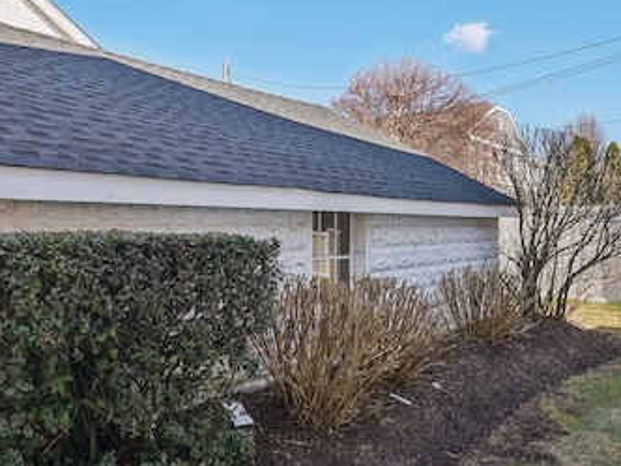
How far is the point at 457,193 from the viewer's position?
362 inches

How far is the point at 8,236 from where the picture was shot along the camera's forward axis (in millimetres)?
2687

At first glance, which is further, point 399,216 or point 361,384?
point 399,216

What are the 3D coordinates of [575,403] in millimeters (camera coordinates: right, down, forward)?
(2802, 1803, 6346)

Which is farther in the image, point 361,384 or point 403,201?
point 403,201

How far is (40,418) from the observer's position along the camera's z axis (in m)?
2.67

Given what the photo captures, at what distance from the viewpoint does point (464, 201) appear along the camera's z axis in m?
8.90

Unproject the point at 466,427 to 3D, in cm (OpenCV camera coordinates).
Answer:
(141, 177, 535)

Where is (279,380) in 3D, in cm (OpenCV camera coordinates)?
(-28, 124, 470)

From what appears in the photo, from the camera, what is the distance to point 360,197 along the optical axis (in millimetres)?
6626

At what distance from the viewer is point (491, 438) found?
17.2 ft

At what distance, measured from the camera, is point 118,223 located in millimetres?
4471

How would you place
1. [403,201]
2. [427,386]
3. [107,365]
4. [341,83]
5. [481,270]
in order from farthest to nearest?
1. [341,83]
2. [481,270]
3. [403,201]
4. [427,386]
5. [107,365]

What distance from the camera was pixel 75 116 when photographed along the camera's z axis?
16.1ft

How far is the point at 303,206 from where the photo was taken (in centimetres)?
593

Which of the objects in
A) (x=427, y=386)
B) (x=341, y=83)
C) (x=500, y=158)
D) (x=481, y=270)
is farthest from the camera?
(x=341, y=83)

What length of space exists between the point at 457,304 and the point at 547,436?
268cm

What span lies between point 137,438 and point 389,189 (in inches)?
200

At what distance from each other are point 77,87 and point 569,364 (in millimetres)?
7340

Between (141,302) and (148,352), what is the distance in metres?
0.29

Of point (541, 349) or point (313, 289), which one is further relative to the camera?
point (541, 349)

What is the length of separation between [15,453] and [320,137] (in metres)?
7.44

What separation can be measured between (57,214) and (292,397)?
8.06 ft
